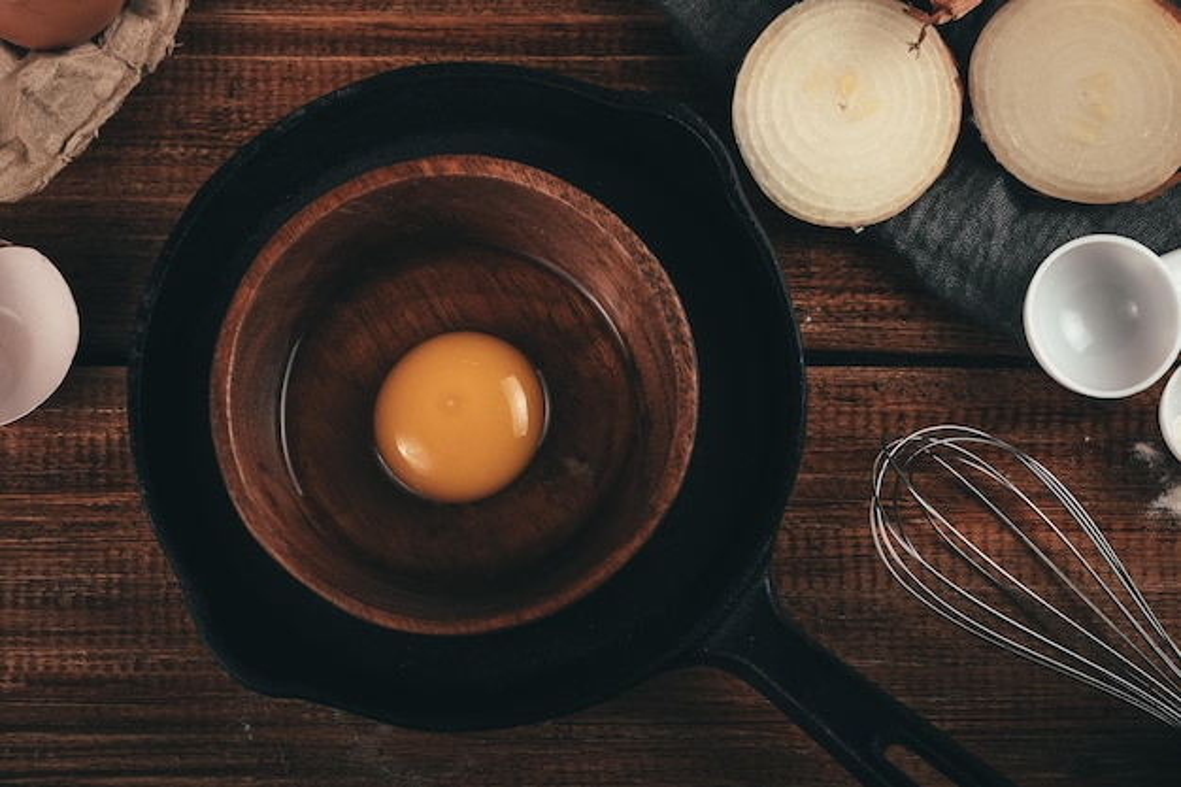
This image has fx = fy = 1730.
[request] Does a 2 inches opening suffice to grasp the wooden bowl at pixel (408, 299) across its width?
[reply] Nope
